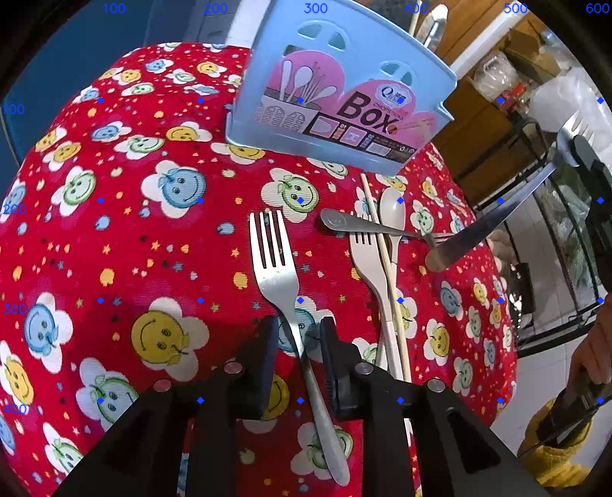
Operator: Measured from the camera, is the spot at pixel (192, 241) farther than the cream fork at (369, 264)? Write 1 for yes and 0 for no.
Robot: 0
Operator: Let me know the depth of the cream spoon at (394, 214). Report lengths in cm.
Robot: ~19.4 cm.
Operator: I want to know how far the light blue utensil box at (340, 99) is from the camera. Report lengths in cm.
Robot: ~13.9 cm.
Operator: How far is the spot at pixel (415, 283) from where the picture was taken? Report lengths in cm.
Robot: ~17.5 cm.
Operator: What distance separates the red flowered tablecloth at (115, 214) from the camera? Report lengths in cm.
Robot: ~10.0 cm.
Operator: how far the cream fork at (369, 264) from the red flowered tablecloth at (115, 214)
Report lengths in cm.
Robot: ~16.3 cm.
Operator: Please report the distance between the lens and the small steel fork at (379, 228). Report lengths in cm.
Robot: ~17.4 cm.
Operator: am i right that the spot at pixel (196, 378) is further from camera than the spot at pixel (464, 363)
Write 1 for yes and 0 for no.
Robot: 0
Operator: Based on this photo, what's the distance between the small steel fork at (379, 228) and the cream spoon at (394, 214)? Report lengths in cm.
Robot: ~3.4 cm.
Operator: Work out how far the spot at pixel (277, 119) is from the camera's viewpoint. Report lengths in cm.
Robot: ~15.4 cm.
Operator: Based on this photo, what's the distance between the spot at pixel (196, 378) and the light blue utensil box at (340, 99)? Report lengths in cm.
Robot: ~19.3 cm.
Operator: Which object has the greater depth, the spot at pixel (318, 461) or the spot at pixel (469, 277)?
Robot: The spot at pixel (469, 277).
